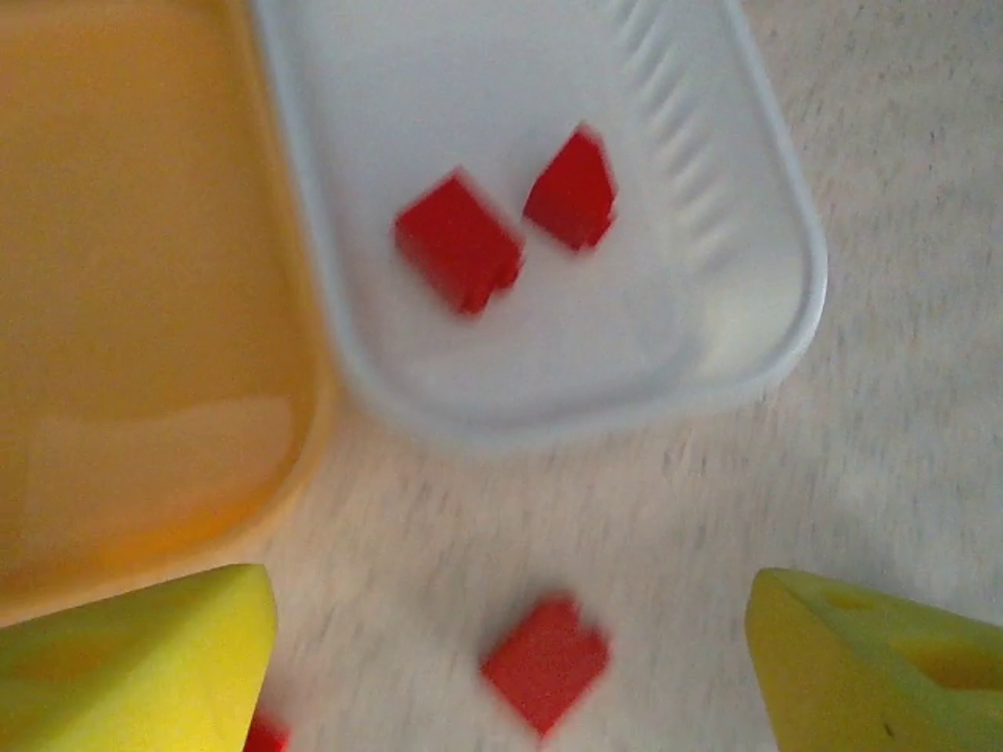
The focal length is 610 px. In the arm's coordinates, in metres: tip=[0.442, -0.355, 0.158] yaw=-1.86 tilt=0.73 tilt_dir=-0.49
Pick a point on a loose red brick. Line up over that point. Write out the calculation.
Loose red brick: at (544, 660)
Spot straight below the gripper: (444, 554)
Offset right in the picture ≈ 0.035 m
Offset up in the picture ≈ -0.034 m
Picture right, in the arm's axes = (cos(yaw), sin(yaw)) = (cos(-1.86), sin(-1.86)) = (-0.285, -0.958)
Picture up, in the arm's axes = (-sin(yaw), cos(yaw)) = (0.958, -0.285)
Move = offset right * picture right + offset up * picture up = 0.035 * (-0.285, -0.958) + (-0.034) * (0.958, -0.285) = (-0.043, -0.024) m
Goal = tip + move = (0.442, -0.355) + (-0.043, -0.024) = (0.399, -0.379) m
Length of the move = sqrt((-0.043)^2 + (-0.024)^2) = 0.049 m
Lined up before the move (within 0.02 m)? 0.049 >= 0.02, so no
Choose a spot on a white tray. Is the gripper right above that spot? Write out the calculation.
White tray: at (753, 336)
Spot straight below the gripper: (444, 554)
Offset right in the picture ≈ 0.105 m
Offset up in the picture ≈ 0.078 m
Picture right, in the arm's axes = (cos(yaw), sin(yaw)) = (cos(-1.86), sin(-1.86)) = (-0.285, -0.958)
Picture up, in the arm's axes = (-sin(yaw), cos(yaw)) = (0.958, -0.285)
Move = offset right * picture right + offset up * picture up = 0.105 * (-0.285, -0.958) + 0.078 * (0.958, -0.285) = (0.045, -0.123) m
Goal = tip + move = (0.442, -0.355) + (0.045, -0.123) = (0.487, -0.478) m
Length of the move = sqrt(0.045^2 + (-0.123)^2) = 0.131 m
Lined up (within 0.02 m)? 0.131 >= 0.02, so no
